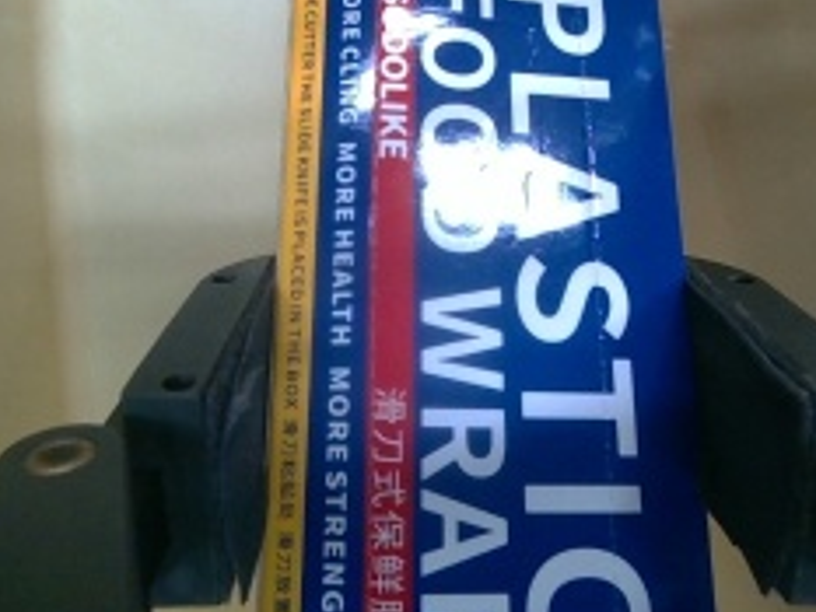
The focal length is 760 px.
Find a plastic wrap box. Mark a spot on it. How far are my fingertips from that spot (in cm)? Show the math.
Where the fingertips would meet: pixel (464, 316), depth ≈ 11.4 cm
Plastic wrap box: pixel (481, 281), depth ≈ 8.9 cm
Forward = object depth - fingertip depth = 8.9 - 11.4 = -2.5 cm
Right of the fingertips ≈ 0.0 cm
Down from the fingertips ≈ -0.6 cm
Total distance = sqrt(forward^2 + right^2 + down^2) = sqrt((-2.5)^2 + 0.0^2 + (-0.6)^2) = 2.6 cm
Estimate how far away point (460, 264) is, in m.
0.089
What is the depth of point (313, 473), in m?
0.082
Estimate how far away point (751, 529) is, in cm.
8.0
